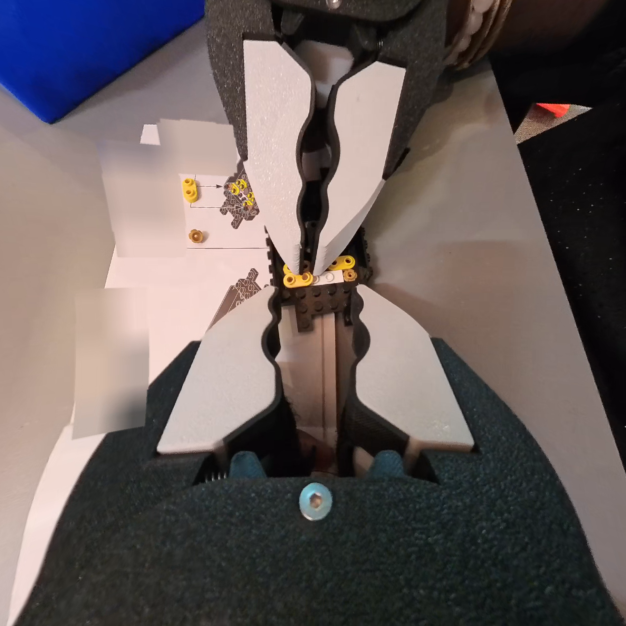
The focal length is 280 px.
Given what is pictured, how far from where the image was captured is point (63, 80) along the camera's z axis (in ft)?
0.603

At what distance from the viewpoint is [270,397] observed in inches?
2.93

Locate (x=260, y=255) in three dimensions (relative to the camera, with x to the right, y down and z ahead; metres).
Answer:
(-0.031, -0.034, 0.163)

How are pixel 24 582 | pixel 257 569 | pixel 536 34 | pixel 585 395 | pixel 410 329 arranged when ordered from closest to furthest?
pixel 257 569
pixel 410 329
pixel 24 582
pixel 585 395
pixel 536 34

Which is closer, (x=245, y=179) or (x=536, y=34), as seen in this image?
(x=245, y=179)

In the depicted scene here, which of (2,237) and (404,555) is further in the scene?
(2,237)

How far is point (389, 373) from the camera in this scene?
3.15 inches

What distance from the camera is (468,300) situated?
158 millimetres

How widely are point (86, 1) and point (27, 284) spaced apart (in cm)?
17.6

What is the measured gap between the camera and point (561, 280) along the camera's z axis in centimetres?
16.7

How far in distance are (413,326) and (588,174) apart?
207 millimetres

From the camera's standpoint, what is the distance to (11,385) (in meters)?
0.143

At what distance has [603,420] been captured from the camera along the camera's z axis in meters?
0.139

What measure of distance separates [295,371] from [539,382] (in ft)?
0.419

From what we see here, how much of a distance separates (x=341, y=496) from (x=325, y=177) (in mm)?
174

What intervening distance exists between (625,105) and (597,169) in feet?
0.279

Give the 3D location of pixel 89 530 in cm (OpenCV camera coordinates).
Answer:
(-4.0, 3.9, 5.1)

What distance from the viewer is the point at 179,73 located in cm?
21.0

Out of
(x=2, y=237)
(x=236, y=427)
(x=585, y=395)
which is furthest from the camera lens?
(x=2, y=237)

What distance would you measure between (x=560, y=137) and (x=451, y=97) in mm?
100

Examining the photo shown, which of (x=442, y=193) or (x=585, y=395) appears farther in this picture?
(x=442, y=193)

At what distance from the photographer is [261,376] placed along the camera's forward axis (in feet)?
0.263

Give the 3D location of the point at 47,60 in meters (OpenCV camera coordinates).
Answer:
(-0.165, -0.156, 0.172)
